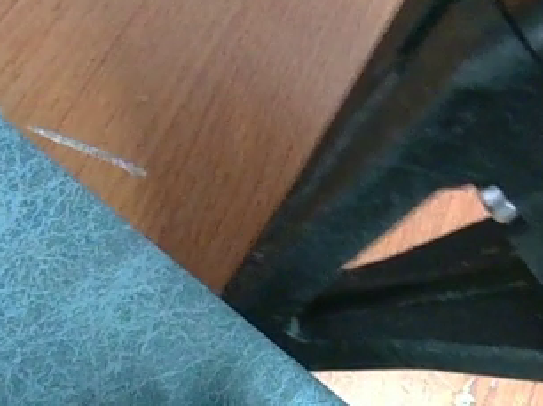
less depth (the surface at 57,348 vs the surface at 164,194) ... the surface at 57,348
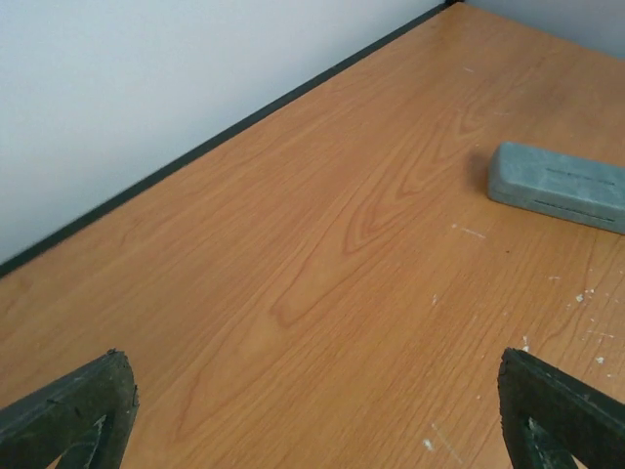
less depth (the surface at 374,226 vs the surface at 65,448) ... the surface at 65,448
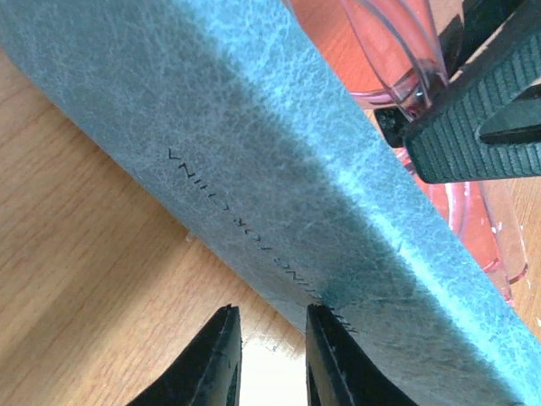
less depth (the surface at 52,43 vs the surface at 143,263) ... the surface at 52,43
